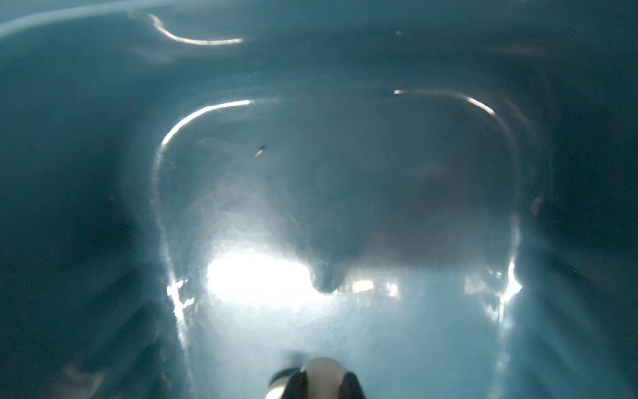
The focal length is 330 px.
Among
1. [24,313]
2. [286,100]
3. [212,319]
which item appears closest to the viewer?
[24,313]

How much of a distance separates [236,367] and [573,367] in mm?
121

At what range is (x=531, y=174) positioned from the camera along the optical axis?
0.11 meters

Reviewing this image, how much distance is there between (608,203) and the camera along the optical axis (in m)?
0.09

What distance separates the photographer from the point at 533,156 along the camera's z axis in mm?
105

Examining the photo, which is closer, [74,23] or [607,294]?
[74,23]

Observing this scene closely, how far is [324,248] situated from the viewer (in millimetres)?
120

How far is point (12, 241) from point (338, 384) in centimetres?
8.4

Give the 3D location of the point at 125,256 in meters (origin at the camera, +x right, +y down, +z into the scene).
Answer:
(-0.064, 0.018, 0.111)

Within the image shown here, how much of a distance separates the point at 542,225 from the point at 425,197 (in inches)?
1.57

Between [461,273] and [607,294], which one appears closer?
[607,294]

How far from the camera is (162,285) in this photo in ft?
0.40

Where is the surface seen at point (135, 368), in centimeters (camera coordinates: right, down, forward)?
(-6.4, 5.6, 11.7)

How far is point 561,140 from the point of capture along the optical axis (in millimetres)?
96

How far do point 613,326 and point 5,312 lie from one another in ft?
0.50

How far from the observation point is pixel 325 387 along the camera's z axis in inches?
3.53

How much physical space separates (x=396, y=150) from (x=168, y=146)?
7.4 cm

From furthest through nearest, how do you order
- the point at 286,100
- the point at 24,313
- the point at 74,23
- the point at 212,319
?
the point at 212,319 → the point at 286,100 → the point at 24,313 → the point at 74,23

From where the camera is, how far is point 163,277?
0.12m

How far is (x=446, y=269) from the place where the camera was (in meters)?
0.12

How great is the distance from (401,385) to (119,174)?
130 mm

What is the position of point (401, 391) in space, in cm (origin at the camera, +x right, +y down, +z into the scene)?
(3.5, 7.7, 13.9)
